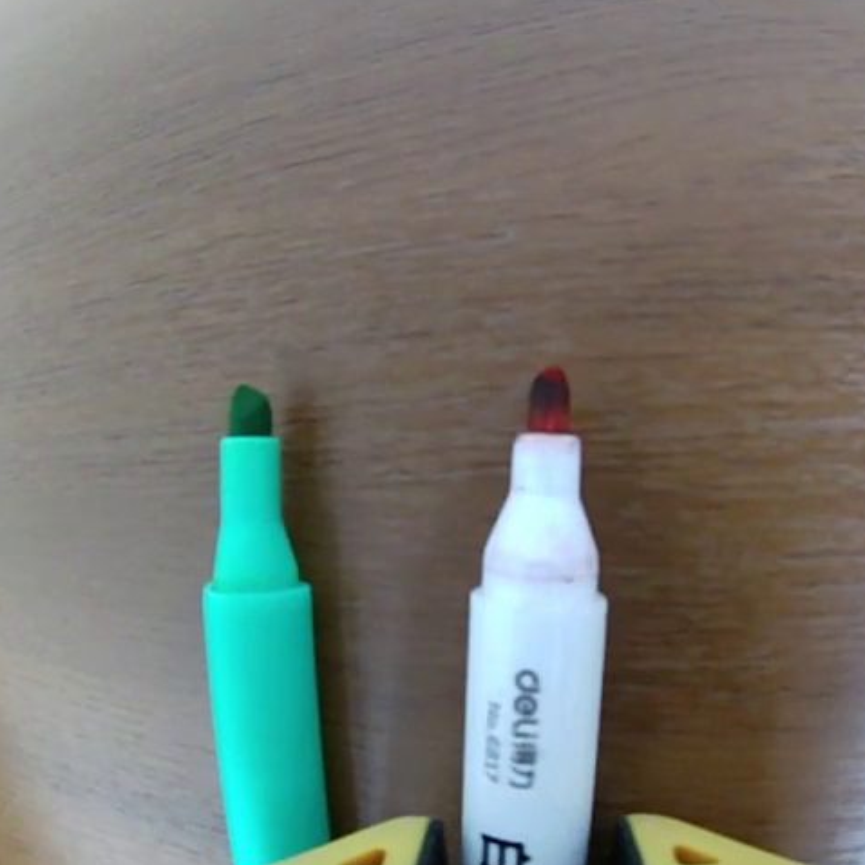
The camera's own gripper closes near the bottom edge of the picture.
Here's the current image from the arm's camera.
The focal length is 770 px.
<question>State the gripper-frame displacement from the fingertips to the uncapped white pen at [538, 686]. Use a full sentence.</question>
<answer>Relative to the gripper's fingertips, the uncapped white pen at [538, 686] is positioned 0.002 m left, 0.028 m up and 0.000 m forward.</answer>
